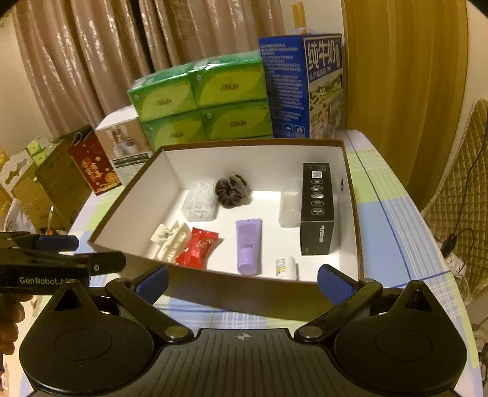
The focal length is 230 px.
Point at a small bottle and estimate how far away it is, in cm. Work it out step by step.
Pixel: (285, 265)
Edges: (276, 268), (296, 268)
Apparent size = 296 - 276 = 20 px
Physical size ≈ 2.7 cm
Depth = focal length * physical size / apparent size = 230 * 2.7 / 20 = 31.1 cm
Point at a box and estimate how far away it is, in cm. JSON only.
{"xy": [317, 200], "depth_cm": 29.2}
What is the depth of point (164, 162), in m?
0.42
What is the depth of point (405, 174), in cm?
67.0
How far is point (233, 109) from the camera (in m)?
0.40
